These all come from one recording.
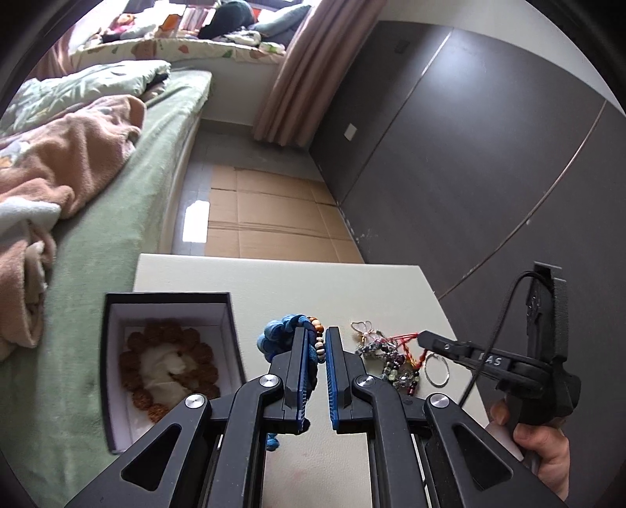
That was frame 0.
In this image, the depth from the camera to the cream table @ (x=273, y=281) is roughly 27.5 centimetres.
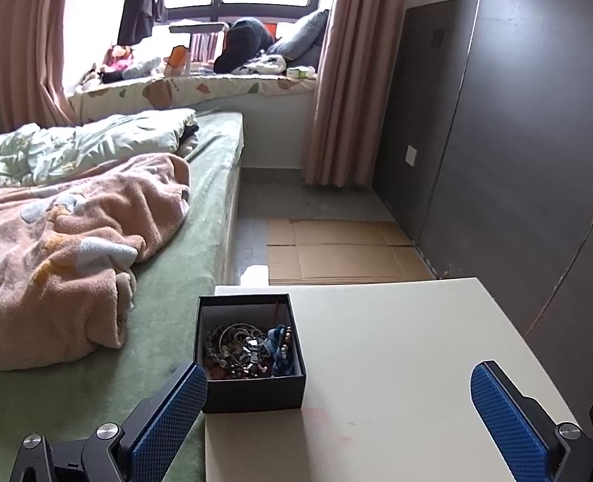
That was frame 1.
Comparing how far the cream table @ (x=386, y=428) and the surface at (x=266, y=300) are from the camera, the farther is the surface at (x=266, y=300).
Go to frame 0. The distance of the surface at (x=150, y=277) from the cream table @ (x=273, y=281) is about 14.1 centimetres.
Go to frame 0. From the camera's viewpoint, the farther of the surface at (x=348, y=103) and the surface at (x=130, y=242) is the surface at (x=348, y=103).
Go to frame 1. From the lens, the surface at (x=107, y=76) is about 171.8 centimetres away.
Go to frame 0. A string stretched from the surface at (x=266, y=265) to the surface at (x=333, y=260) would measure 74.6 centimetres.
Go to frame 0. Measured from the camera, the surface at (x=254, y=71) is 107.0 centimetres away.
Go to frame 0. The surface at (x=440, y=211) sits 73.3 centimetres from the camera.
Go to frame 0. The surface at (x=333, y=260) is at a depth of 101.7 centimetres.
